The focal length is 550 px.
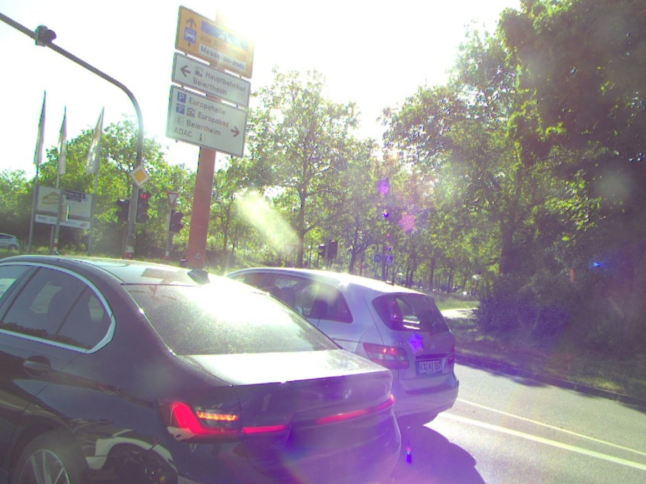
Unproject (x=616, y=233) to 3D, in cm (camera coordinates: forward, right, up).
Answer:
(1244, 704, 21)

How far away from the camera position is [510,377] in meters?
11.5

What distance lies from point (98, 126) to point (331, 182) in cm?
1533

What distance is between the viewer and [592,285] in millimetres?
14663

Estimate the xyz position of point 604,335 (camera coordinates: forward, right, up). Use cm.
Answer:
(1303, 714, -226)

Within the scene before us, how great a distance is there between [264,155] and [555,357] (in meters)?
25.4

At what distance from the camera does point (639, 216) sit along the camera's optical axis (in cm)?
1307

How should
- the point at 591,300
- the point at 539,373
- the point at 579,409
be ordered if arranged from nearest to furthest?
the point at 579,409
the point at 539,373
the point at 591,300

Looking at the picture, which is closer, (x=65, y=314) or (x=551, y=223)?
(x=65, y=314)

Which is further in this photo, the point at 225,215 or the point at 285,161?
the point at 225,215

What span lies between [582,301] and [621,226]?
3467mm

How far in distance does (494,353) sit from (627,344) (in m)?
3.31

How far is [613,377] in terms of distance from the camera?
36.6 feet

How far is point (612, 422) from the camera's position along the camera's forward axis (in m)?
7.65

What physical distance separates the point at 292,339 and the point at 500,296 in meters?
15.9

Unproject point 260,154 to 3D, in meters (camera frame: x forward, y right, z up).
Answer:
(36.05, -3.79, 5.27)

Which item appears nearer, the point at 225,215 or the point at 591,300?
the point at 591,300

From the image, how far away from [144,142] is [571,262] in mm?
33440

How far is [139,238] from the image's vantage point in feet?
275

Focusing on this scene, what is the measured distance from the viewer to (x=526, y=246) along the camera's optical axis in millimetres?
32235

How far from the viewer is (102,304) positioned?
292cm

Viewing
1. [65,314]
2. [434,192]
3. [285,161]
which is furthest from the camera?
[285,161]

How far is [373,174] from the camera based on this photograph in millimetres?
36190
